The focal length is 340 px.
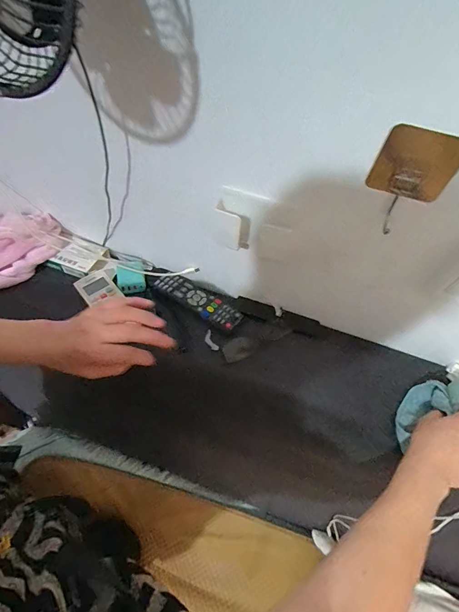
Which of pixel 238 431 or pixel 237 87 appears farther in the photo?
pixel 238 431

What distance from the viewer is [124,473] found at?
87.0 centimetres

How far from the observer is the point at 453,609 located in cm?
64.7

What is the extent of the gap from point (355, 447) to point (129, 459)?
600mm

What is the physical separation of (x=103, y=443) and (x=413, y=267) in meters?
0.832

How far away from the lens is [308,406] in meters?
0.501

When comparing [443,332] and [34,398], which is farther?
[34,398]

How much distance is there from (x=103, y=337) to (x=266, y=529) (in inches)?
27.08

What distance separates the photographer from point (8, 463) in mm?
624

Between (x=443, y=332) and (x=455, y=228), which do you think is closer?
(x=455, y=228)

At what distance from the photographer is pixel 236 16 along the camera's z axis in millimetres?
308

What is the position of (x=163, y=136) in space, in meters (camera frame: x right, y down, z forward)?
(-0.071, -0.181, 0.368)

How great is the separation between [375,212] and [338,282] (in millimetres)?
157

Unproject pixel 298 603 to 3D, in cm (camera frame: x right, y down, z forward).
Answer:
(6.2, 26.6, 30.9)

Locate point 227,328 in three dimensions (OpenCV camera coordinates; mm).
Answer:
(-3, 37, 555)

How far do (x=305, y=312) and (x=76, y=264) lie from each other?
0.401 m

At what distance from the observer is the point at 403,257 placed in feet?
1.329

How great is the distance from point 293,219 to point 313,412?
0.281m

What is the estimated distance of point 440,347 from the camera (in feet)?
1.787

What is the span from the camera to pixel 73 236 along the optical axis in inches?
24.93

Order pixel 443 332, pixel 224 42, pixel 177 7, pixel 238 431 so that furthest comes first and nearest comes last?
pixel 238 431 → pixel 443 332 → pixel 224 42 → pixel 177 7

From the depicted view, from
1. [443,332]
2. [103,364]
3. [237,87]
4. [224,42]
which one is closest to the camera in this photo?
[224,42]

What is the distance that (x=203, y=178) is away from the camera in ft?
1.452
